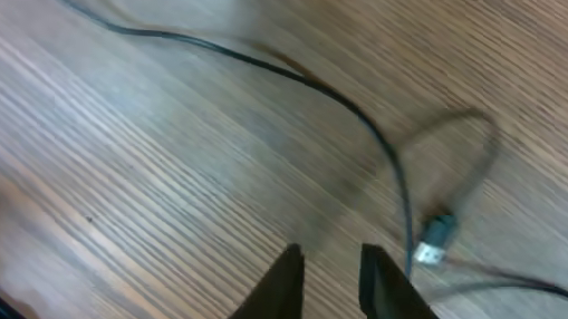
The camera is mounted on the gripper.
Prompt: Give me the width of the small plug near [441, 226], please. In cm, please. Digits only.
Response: 1.6

